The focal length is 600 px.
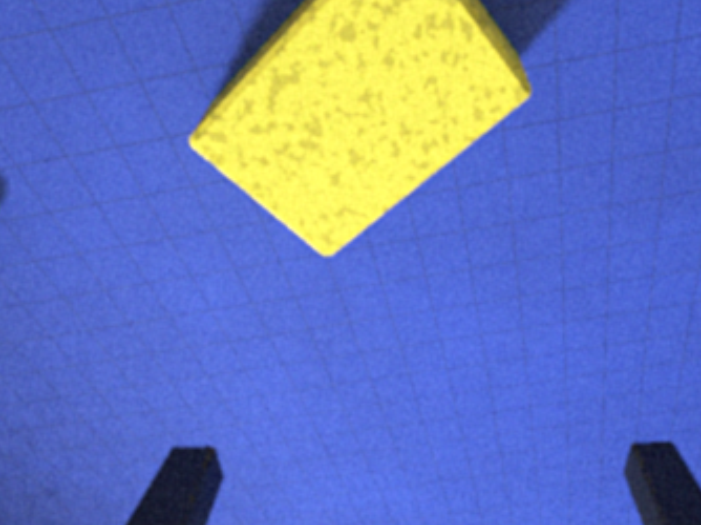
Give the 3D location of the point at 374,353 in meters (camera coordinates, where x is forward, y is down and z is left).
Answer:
(0.278, 0.043, -0.012)

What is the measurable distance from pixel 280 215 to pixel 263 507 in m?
0.231

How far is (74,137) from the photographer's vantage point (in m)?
0.227

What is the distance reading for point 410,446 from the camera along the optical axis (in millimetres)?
318

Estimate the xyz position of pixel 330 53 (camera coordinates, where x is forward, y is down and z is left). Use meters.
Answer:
(0.172, -0.055, 0.004)

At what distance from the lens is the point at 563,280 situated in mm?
245

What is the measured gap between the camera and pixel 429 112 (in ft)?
0.586

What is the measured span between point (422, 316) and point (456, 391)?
53mm

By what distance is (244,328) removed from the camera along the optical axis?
0.899ft

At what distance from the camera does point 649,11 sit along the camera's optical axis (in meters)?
0.184

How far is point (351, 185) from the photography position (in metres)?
0.195

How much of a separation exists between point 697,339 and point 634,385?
0.126 ft

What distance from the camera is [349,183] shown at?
0.194 meters
